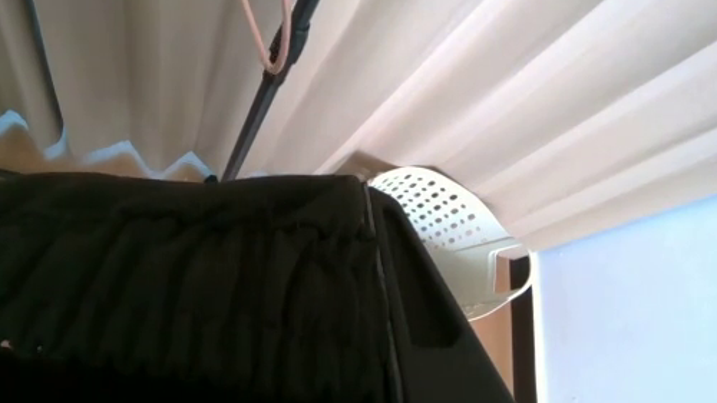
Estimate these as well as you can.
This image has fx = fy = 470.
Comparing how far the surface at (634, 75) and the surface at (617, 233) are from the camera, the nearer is the surface at (634, 75).
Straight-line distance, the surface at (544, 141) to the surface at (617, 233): 464 mm.
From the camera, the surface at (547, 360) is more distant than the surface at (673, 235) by 220 mm.
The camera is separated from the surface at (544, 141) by 992 mm.
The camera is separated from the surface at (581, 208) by 1229 mm.
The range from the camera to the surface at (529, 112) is 922 mm.
